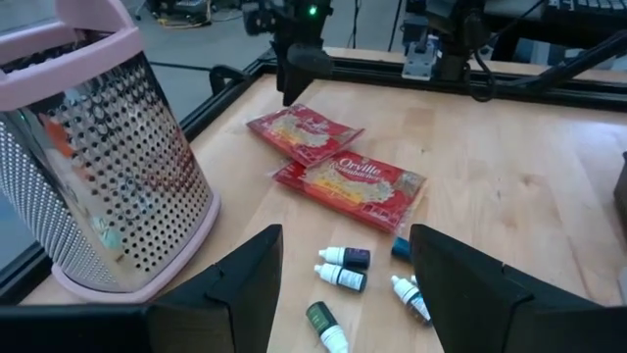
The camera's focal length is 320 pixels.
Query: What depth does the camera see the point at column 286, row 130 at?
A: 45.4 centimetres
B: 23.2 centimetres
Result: A
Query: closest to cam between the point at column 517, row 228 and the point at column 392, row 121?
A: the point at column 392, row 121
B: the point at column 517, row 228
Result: B
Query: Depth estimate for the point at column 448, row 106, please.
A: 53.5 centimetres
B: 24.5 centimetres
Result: A
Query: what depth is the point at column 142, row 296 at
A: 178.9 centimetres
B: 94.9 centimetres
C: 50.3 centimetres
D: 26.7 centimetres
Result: D
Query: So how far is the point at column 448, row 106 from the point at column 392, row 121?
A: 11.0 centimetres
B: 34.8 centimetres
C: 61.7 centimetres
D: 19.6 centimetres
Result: A
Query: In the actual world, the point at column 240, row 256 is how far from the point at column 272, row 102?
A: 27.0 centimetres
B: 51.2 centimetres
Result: B
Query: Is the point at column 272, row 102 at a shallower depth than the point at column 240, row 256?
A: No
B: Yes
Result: A
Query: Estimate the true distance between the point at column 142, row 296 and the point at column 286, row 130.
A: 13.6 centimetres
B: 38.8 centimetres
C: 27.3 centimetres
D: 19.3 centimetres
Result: C
